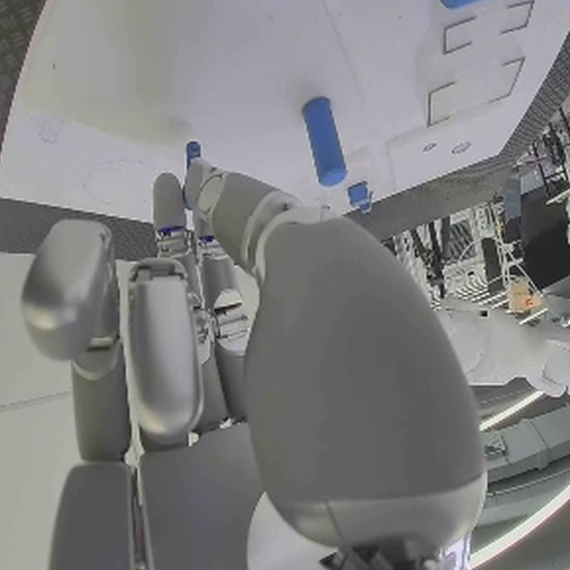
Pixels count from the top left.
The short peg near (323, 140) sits 12.7 cm from the camera.
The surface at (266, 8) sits 8.4 cm from the camera.
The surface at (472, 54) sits 10.3 cm from the camera.
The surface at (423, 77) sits 12.6 cm from the camera.
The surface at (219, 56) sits 10.1 cm from the camera.
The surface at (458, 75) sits 11.8 cm from the camera.
